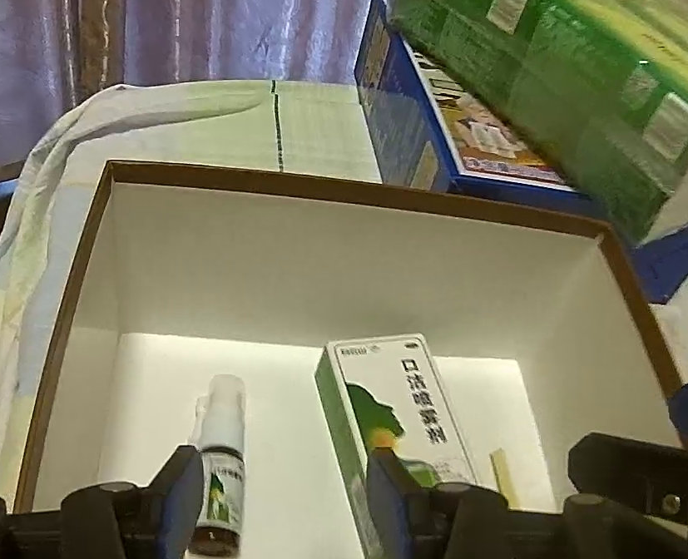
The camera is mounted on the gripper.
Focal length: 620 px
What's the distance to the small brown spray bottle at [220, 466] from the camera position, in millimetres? Roughly 267 millimetres.
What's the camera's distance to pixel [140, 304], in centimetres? Roughly 31.3 centimetres.
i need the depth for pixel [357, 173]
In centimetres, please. Roughly 47.4 centimetres.
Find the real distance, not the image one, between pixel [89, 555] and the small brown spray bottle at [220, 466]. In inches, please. Roughly 7.9 inches.
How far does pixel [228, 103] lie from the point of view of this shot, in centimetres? Roughly 50.3 centimetres.
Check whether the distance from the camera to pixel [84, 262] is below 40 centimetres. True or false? True.
